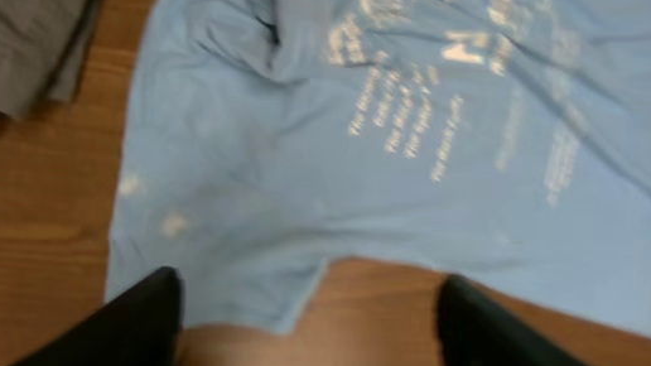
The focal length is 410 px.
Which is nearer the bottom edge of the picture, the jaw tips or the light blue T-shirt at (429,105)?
The jaw tips are nearer the bottom of the picture than the light blue T-shirt at (429,105).
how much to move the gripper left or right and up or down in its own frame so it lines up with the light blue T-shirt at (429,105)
Go 4.5 inches to the right and 2.7 inches down.
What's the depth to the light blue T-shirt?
15.6 inches from the camera.
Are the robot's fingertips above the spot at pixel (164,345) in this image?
Yes.
